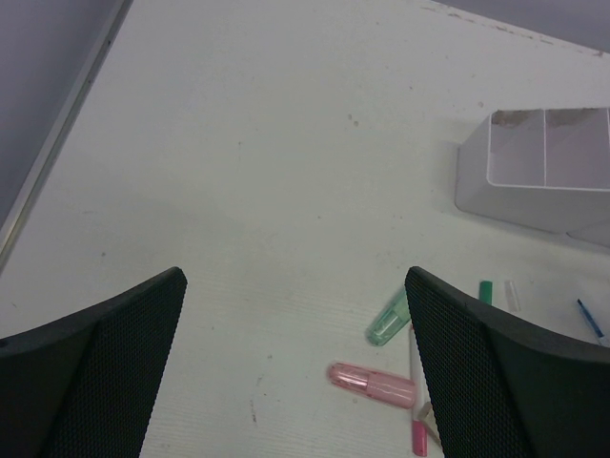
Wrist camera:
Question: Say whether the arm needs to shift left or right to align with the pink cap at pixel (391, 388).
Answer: right

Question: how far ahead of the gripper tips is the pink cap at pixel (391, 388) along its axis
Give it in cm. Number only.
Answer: 4.3

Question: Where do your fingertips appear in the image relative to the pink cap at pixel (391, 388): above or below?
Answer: Above

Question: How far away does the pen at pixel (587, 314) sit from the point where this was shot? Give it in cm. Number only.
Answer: 42.2

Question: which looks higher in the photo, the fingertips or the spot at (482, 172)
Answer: The spot at (482, 172)

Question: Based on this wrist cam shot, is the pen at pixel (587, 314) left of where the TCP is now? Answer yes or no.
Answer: No

